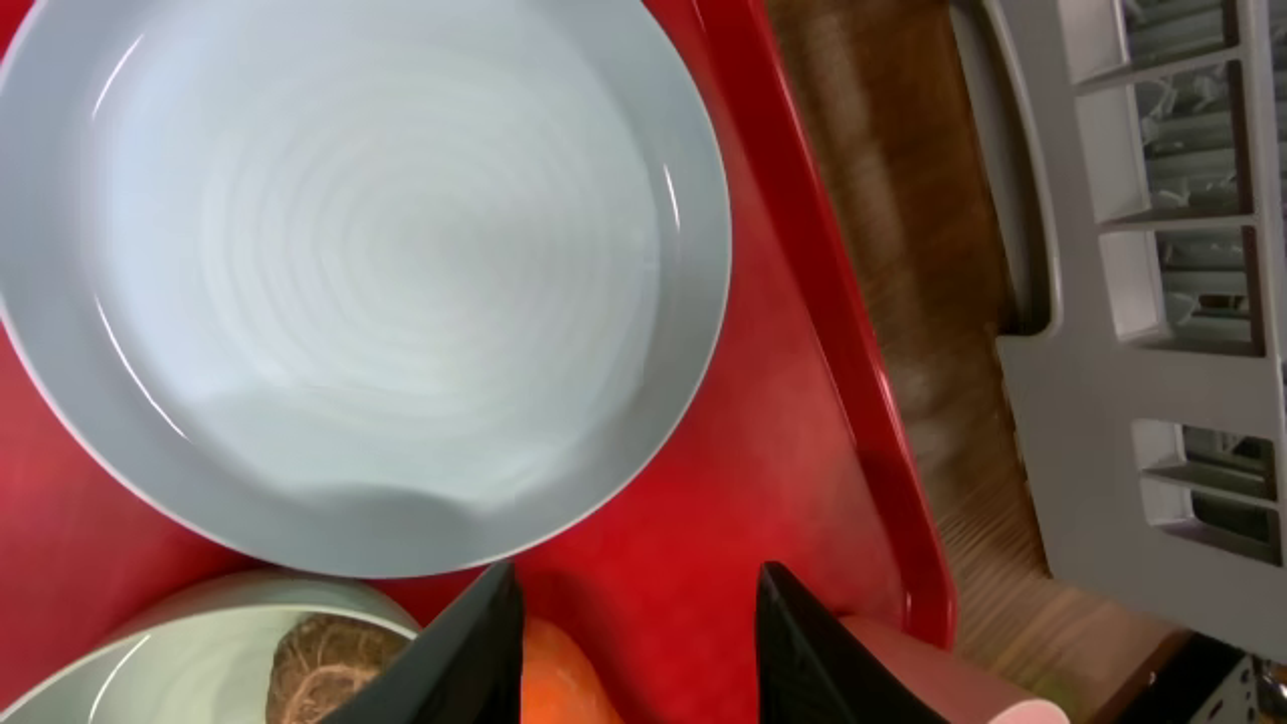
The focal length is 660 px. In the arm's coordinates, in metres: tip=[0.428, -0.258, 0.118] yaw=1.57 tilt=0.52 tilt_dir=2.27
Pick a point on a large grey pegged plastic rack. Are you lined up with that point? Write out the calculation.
Large grey pegged plastic rack: at (1141, 375)
Spot straight below the gripper: (484, 422)
Gap right in the picture: about 0.245 m
Gap up in the picture: about 0.011 m
Picture right, in the arm's axes = (cos(yaw), sin(yaw)) = (cos(1.57), sin(1.57)) = (0.001, 1.000)
Picture up, in the arm's axes = (-sin(yaw), cos(yaw)) = (-1.000, 0.001)
Move = gap right * picture right + gap up * picture up = 0.245 * (0.001, 1.000) + 0.011 * (-1.000, 0.001) = (-0.011, 0.245) m
Target = tip + move = (0.428, -0.258) + (-0.011, 0.245) = (0.417, -0.013) m
Length of the move = sqrt((-0.011)^2 + 0.245^2) = 0.245 m
Lined up (within 0.02 m)? 0.245 >= 0.02, so no
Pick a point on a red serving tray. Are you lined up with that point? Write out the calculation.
Red serving tray: at (779, 479)
Spot straight below the gripper: (484, 422)
Gap right in the picture: about 0.119 m
Gap up in the picture: about -0.035 m
Picture right, in the arm's axes = (cos(yaw), sin(yaw)) = (cos(1.57), sin(1.57)) = (0.001, 1.000)
Picture up, in the arm's axes = (-sin(yaw), cos(yaw)) = (-1.000, 0.001)
Move = gap right * picture right + gap up * picture up = 0.119 * (0.001, 1.000) + (-0.035) * (-1.000, 0.001) = (0.035, 0.119) m
Target = tip + move = (0.428, -0.258) + (0.035, 0.119) = (0.463, -0.139) m
Length of the move = sqrt(0.035^2 + 0.119^2) = 0.124 m
Lined up (within 0.02 m)? 0.124 >= 0.02, so no
